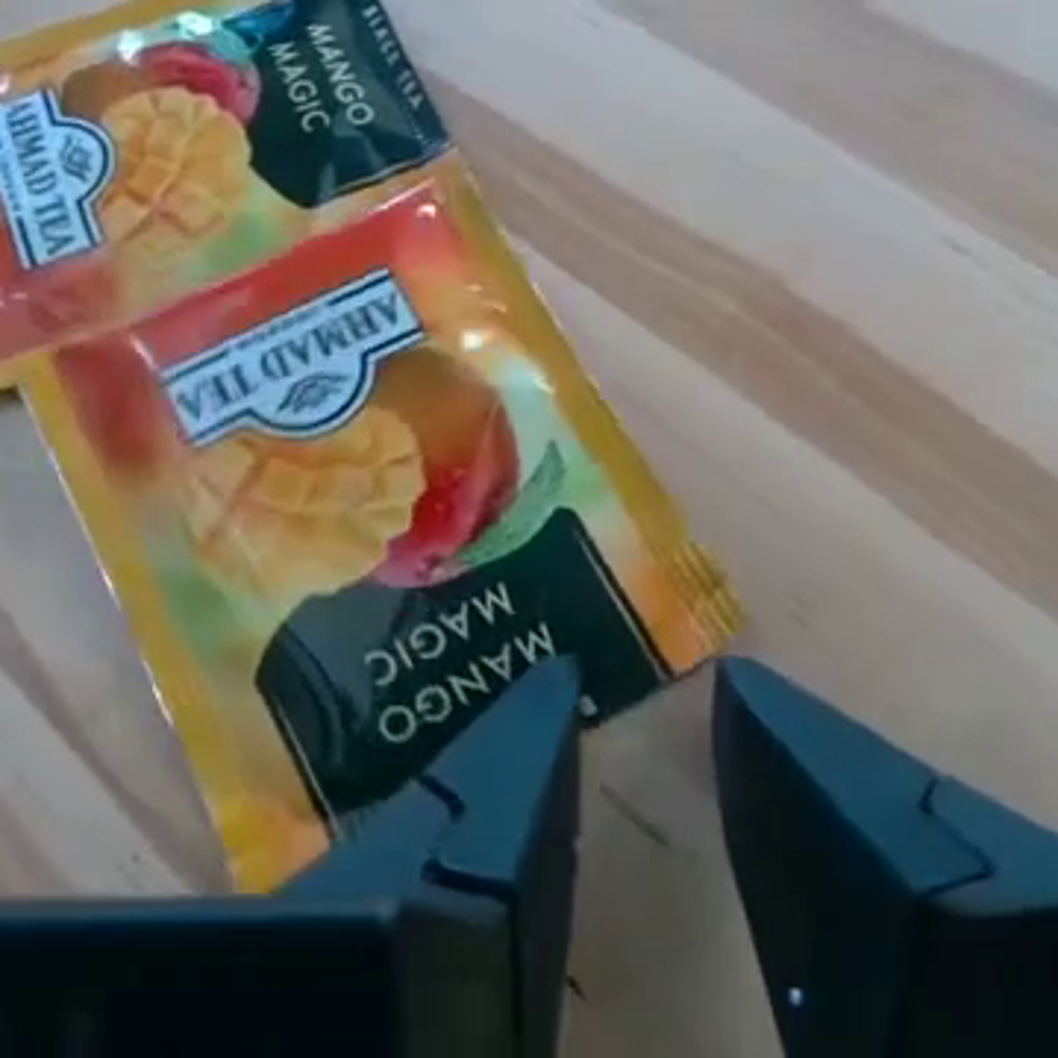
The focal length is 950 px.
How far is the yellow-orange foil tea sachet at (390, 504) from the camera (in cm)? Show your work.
Actual span ≈ 6.5 cm
Edges: (136, 631), (599, 400)
Span in the image = √((599 − 136)² + (631 − 400)²) = 517 px
Distance = focal length × actual span / span in the image = 950 × 6.5 / 517 = 11.9 cm
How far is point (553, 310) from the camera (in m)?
0.132
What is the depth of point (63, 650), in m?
0.117
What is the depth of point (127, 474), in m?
0.124
